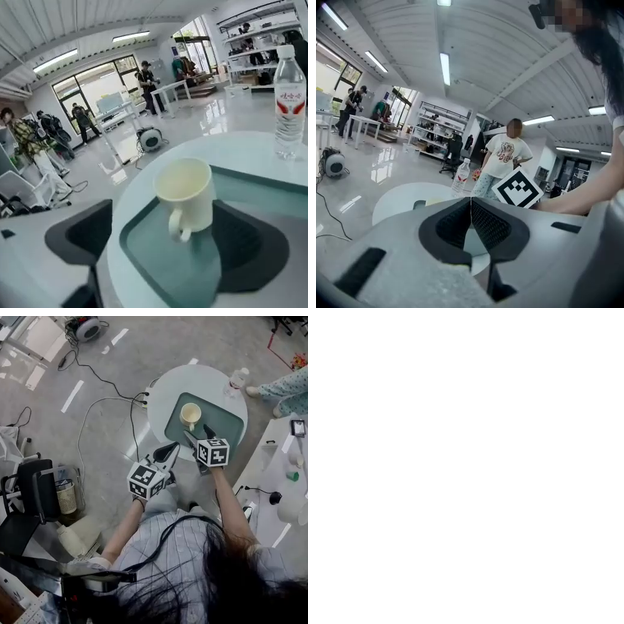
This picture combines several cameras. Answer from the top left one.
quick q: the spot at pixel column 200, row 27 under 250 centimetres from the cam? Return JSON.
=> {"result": false}
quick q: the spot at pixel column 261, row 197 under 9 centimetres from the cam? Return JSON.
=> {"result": false}
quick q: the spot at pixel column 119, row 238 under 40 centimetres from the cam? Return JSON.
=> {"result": true}
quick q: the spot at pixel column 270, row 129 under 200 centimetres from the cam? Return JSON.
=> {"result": true}
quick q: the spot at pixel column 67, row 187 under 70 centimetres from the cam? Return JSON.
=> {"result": false}
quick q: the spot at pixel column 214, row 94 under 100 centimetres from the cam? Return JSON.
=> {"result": false}
